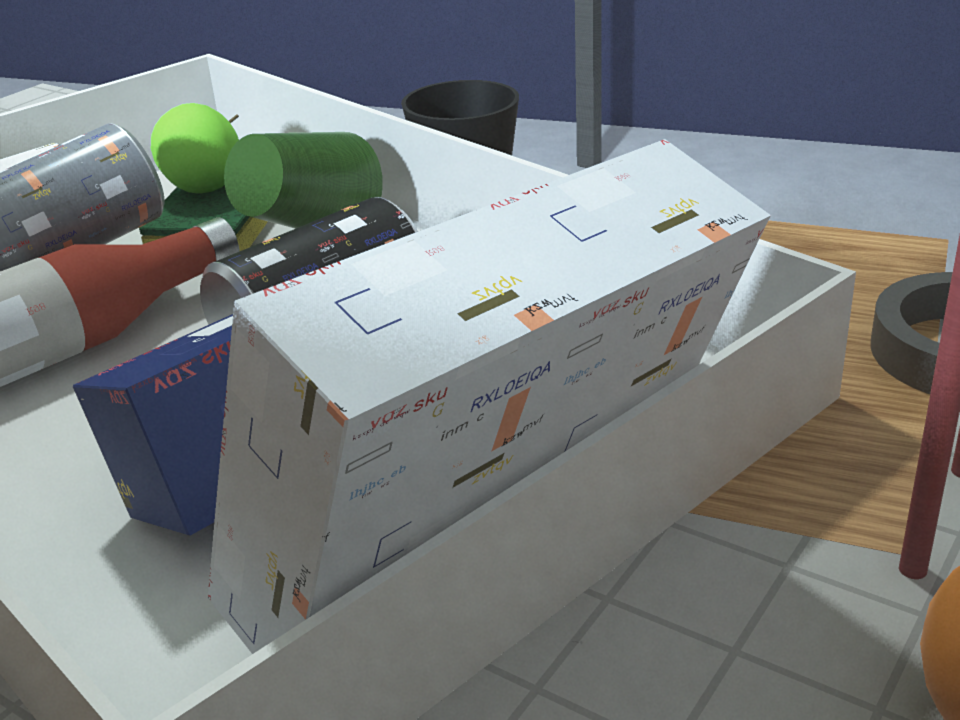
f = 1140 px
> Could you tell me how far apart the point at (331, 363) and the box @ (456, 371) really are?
3.9 centimeters
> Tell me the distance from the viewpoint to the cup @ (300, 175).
71.5 centimeters
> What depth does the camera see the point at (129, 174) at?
69.6 centimeters
